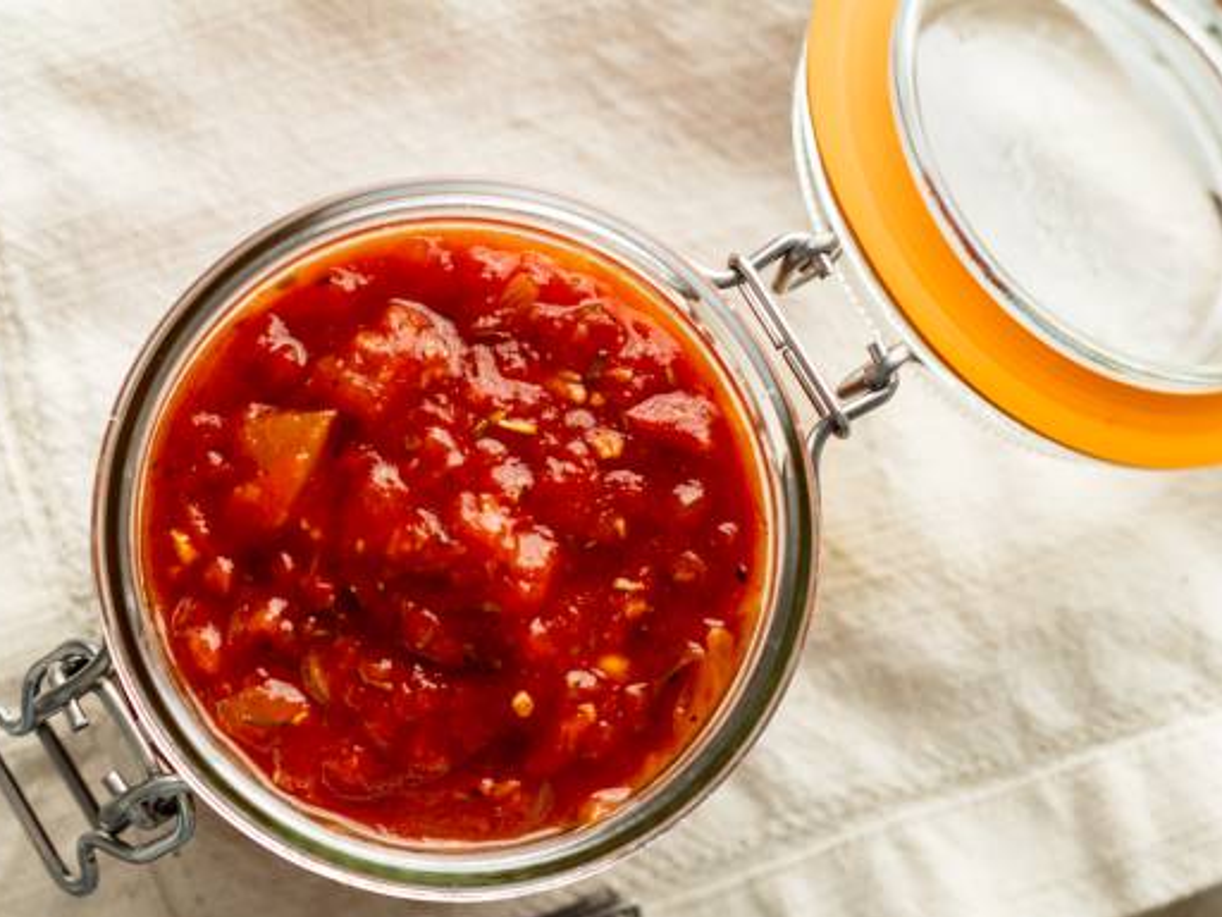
**The jar rim at 235,767 and the metal wire clamp at 122,801: distance? In cm, please. Tell me briefly.**
Just about 1.6 centimetres.

**From the viewpoint of this shot, is the jar rim at 235,767 under 17 centimetres away?**
no

**Please determine how far apart the spot at 1068,68 and the spot at 170,366 are. In cm, please. Tell me briefly.**
My estimate is 15.5 centimetres.

**As seen in the photo, which lies farther from the camera: the metal wire clamp at 122,801 or the spot at 1068,68? Tell me briefly.**
The spot at 1068,68 is further away.

**Find out if the spot at 158,239 is farther than 60 centimetres from the camera**
no

